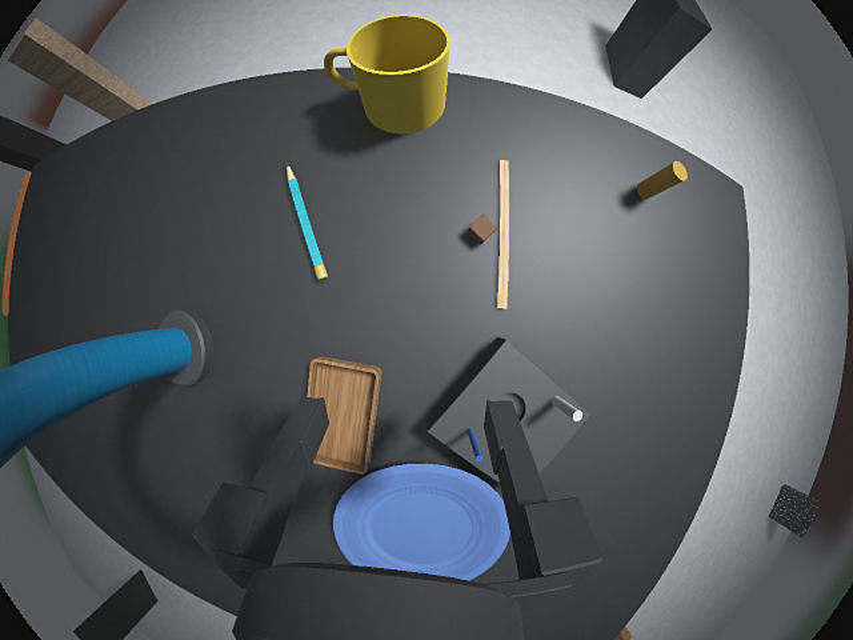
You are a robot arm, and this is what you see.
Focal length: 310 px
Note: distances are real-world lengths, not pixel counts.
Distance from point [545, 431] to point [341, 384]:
8 inches
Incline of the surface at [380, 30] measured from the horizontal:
90 degrees
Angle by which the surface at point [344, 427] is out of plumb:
90 degrees
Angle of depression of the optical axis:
89 degrees
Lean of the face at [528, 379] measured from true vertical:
90 degrees
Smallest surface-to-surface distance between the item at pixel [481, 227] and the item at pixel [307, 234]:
6 inches
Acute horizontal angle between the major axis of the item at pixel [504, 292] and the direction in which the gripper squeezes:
87 degrees
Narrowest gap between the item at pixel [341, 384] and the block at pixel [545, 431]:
2 inches
